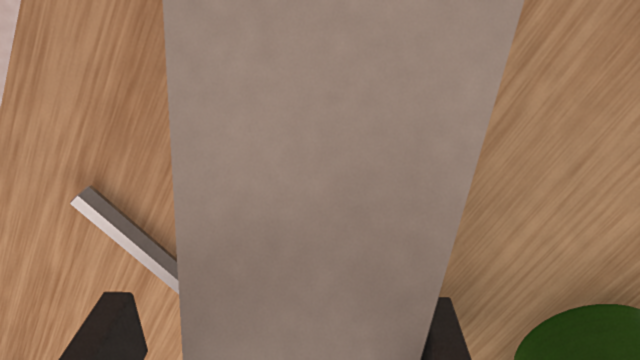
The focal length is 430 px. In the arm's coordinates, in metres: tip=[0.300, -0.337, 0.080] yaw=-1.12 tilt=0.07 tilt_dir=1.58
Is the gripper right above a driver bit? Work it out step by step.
Driver bit: at (127, 234)
Where the gripper would land: (298, 236)
Error right in the image ≈ -0.053 m
Error up in the image ≈ 0.002 m
Image right, in the arm's axes = (cos(yaw), sin(yaw)) = (cos(-1.12), sin(-1.12)) = (0.436, -0.900)
Image up, in the arm's axes = (-sin(yaw), cos(yaw)) = (0.900, 0.436)
Move = error right × image right + error up × image up = -0.053 × (0.436, -0.900) + 0.002 × (0.900, 0.436) = (-0.021, 0.049) m
Goal = tip + move = (0.300, -0.337) + (-0.021, 0.049) = (0.279, -0.288) m
Distance to move = √((-0.021)² + 0.049²) = 0.053 m
Lined up (within 0.02 m)? 0.053 ≥ 0.02, so no
